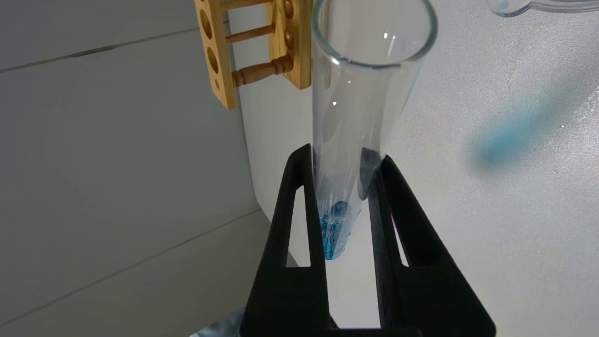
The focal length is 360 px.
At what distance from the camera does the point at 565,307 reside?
184 mm

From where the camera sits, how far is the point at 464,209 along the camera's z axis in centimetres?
22.6

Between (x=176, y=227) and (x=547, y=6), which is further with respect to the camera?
(x=176, y=227)

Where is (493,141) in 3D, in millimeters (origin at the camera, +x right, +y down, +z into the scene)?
(106, -15, 188)

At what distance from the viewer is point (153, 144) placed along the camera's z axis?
56.4 centimetres

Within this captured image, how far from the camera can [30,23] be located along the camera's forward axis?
0.40 metres

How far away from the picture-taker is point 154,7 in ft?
1.47

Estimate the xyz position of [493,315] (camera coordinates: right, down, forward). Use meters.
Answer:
(0.134, 0.102, 0.237)

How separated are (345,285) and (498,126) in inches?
13.49

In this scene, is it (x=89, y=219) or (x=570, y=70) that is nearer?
(x=570, y=70)

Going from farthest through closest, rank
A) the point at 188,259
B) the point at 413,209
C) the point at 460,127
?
the point at 188,259
the point at 460,127
the point at 413,209

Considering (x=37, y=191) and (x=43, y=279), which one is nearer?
(x=37, y=191)

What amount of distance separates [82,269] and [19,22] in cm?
40.9

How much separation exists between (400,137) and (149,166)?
454 mm

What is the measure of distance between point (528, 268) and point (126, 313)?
2.522 ft

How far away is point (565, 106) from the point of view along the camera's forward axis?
0.15m

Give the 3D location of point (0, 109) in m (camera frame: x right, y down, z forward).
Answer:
(-0.350, -0.069, 0.428)

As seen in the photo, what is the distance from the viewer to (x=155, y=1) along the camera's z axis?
0.45 metres

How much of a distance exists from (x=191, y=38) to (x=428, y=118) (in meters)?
0.39

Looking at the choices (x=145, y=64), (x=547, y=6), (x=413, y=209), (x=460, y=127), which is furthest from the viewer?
(x=145, y=64)

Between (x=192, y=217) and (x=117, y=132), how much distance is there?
9.40 inches

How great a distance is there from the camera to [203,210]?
2.314 feet

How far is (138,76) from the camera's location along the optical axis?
49.0 centimetres
